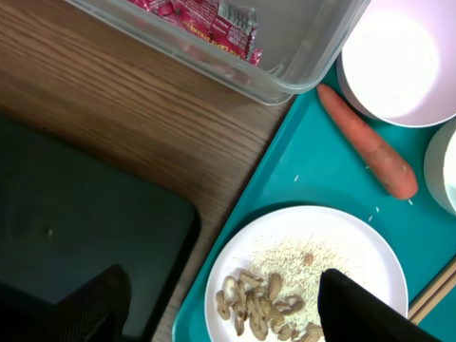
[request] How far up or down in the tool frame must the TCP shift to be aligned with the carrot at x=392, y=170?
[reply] Down: 4.5 cm
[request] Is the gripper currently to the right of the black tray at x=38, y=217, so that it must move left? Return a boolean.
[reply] True
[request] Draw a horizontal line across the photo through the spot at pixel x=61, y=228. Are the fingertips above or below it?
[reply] Below
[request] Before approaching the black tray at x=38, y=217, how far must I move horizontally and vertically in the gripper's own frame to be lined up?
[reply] Left: 17.8 cm, down: 9.5 cm
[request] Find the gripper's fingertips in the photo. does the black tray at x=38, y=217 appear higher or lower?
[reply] Higher
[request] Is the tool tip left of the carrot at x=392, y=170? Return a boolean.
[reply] True
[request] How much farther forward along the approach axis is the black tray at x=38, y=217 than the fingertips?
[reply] 17.2 cm
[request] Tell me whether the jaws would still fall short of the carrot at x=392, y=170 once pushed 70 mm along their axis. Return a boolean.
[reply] True
